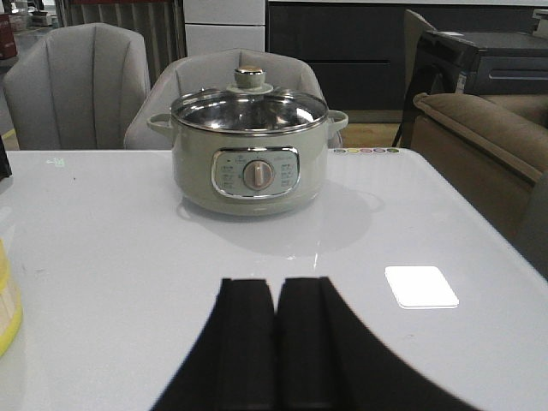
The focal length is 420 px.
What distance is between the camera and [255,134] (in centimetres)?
54.9

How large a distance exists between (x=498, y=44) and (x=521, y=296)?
1561 millimetres

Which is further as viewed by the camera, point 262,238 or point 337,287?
point 262,238

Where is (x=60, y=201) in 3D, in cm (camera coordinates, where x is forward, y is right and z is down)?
(66.5, -33.0, 0.9)

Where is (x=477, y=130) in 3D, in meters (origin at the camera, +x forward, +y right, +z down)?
(1.327, 0.643, -0.203)

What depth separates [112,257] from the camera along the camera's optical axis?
54.0 centimetres

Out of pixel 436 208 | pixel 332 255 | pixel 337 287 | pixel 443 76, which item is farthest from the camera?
pixel 443 76

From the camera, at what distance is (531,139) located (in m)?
1.144

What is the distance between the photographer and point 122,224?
2.001 feet

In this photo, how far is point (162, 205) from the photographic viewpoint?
26.13 inches

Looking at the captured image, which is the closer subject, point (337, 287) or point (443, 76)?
point (337, 287)

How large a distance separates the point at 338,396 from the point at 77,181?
0.740m

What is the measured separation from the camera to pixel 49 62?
1.421 metres

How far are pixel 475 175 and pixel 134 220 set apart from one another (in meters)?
1.087

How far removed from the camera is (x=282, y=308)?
0.348ft

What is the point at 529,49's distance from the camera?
64.82 inches

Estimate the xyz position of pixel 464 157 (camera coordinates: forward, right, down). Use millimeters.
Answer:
(1375, 626, -122)

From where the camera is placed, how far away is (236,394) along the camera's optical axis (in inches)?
3.03

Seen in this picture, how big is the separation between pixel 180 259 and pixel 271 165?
170 millimetres

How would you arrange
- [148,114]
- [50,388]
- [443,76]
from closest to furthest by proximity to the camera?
[50,388], [148,114], [443,76]

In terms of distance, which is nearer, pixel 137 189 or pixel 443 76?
pixel 137 189

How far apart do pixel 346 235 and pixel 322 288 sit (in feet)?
1.619

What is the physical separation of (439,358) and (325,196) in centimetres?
34.1
